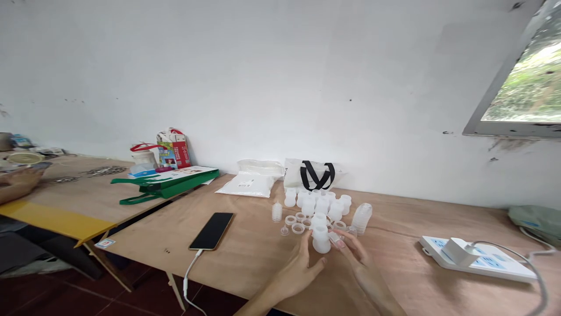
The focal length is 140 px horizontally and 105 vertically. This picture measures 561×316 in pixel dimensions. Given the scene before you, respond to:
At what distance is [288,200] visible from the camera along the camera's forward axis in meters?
0.613

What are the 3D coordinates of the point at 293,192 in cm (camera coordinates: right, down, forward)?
(3.9, 19.0, 60.9)

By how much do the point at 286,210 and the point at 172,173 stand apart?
66.2 cm

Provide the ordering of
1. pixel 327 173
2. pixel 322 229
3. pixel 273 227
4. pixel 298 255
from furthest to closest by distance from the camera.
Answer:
pixel 327 173, pixel 273 227, pixel 322 229, pixel 298 255

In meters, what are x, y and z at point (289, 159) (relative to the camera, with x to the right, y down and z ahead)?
(0.024, 0.003, 0.615)

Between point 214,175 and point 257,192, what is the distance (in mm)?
405

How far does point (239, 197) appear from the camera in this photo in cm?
67.7

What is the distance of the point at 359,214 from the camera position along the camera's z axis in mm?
458

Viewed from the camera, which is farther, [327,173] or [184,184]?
[184,184]

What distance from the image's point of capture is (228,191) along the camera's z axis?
707mm

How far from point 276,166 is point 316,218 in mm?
449

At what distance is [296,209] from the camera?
1.953ft

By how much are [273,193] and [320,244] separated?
15.24 inches

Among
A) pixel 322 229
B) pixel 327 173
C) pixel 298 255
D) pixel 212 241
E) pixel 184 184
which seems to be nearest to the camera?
pixel 298 255

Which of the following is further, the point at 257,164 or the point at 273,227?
the point at 257,164

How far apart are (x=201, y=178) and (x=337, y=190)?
31.41 inches

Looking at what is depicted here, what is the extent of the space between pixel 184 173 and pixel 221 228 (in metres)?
0.495

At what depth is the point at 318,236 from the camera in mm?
384

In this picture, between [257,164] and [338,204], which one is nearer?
[338,204]

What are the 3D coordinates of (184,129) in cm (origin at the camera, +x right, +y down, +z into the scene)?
(-66.6, -26.0, 93.6)

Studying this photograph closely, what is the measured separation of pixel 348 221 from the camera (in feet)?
1.750

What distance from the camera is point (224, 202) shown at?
63.3 cm

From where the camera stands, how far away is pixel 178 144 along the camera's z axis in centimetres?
86.0
